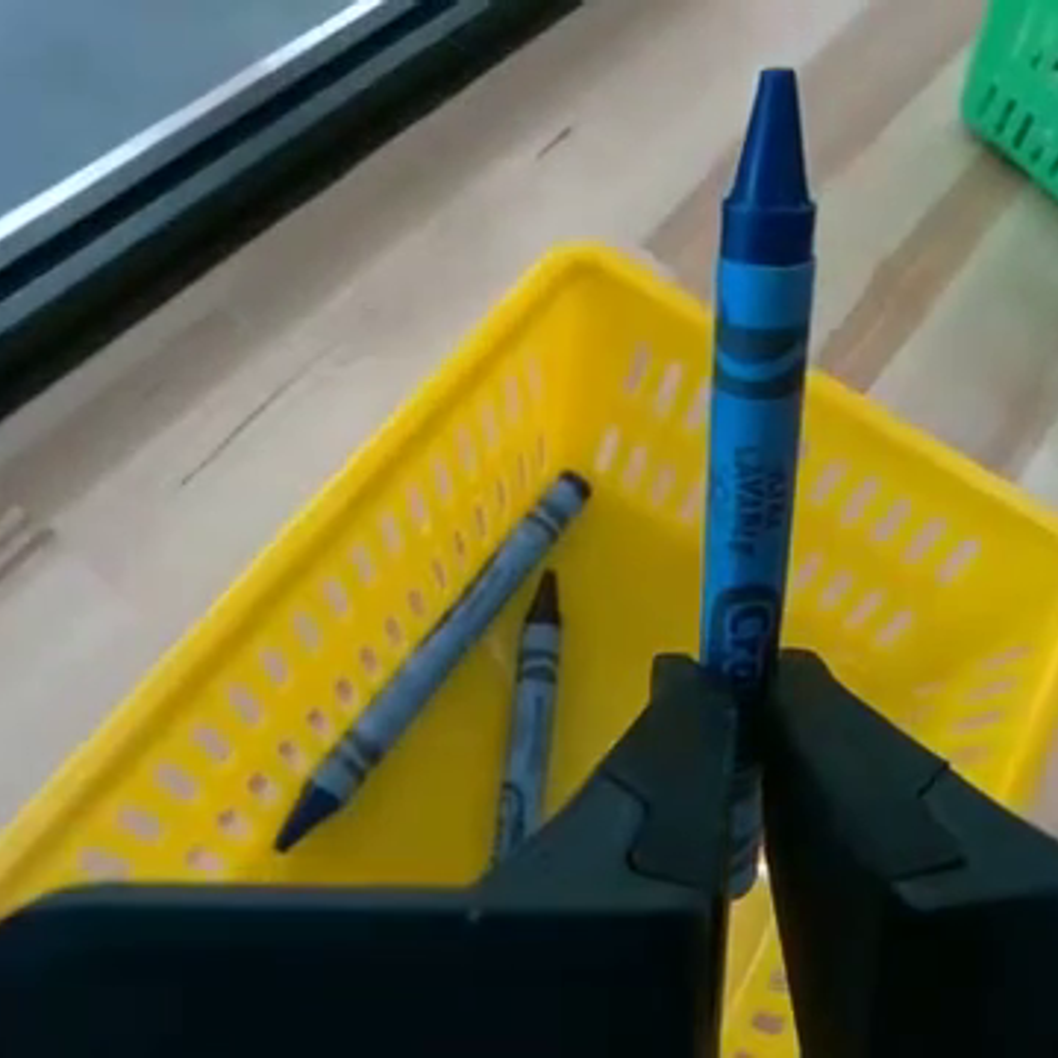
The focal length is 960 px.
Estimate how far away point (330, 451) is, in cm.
20.9
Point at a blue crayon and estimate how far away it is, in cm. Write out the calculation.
Location: (374, 733)
Edge pixels: (278, 851), (578, 477)
Size in the image = √((578 − 278)² + (851 − 477)²) = 479 px
True size ≈ 9.2 cm
Distance from the camera = focal length × true size / size in the image = 960 × 9.2 / 479 = 18.4 cm
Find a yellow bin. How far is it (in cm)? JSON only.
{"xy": [950, 577], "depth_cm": 17.8}
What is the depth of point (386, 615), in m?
0.169
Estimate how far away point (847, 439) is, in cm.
17.0
